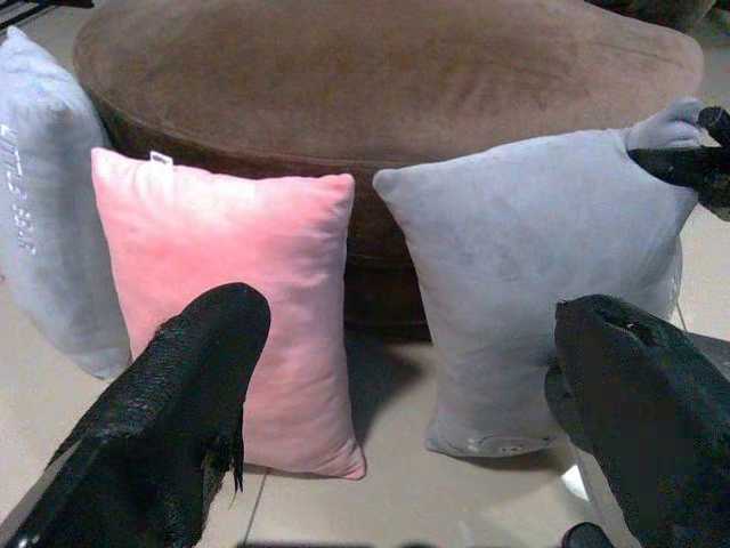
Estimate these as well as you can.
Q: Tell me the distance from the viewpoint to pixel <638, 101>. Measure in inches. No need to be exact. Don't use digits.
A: Nineteen inches.
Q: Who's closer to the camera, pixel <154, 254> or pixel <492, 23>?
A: Pixel <154, 254>.
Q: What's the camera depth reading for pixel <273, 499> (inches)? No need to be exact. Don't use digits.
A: Twenty-three inches.
